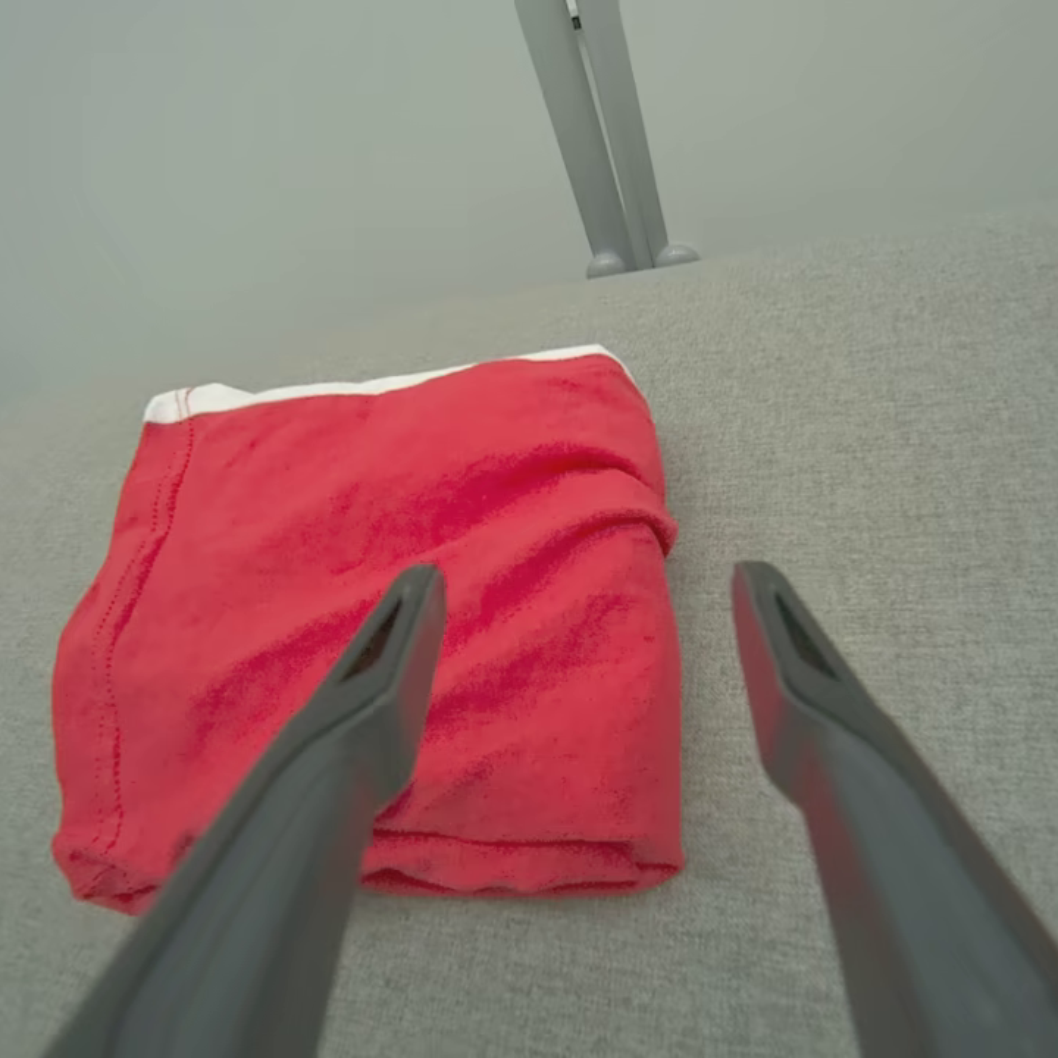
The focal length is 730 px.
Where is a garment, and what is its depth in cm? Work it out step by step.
Location: (479, 472)
Endpoints: (61, 642), (672, 616)
Apparent size = √((672 − 61)² + (642 − 616)²) = 612 px
True size ≈ 16.5 cm
Depth = focal length × true size / apparent size = 730 × 16.5 / 612 = 19.7 cm
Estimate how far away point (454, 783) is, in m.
0.147
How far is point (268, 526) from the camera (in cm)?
21.0
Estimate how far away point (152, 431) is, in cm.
24.5
